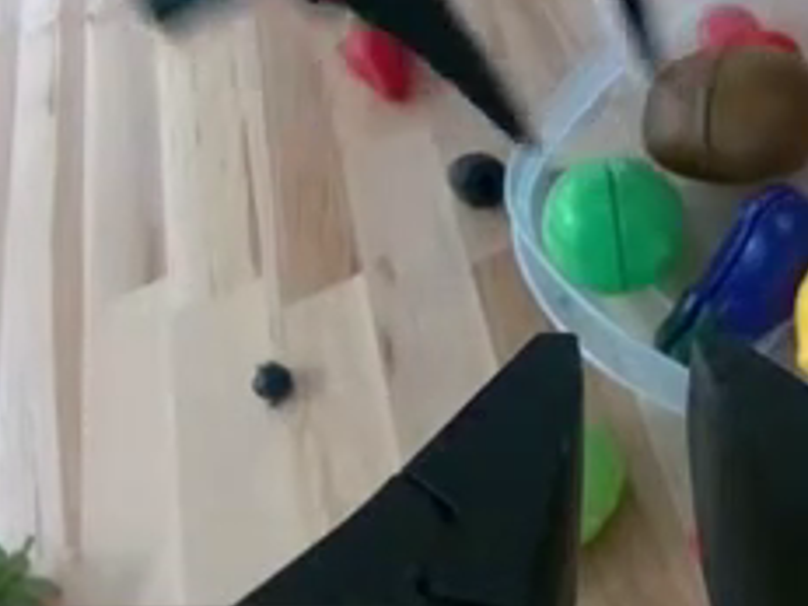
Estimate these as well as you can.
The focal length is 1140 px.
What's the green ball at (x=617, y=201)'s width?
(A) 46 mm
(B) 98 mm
A
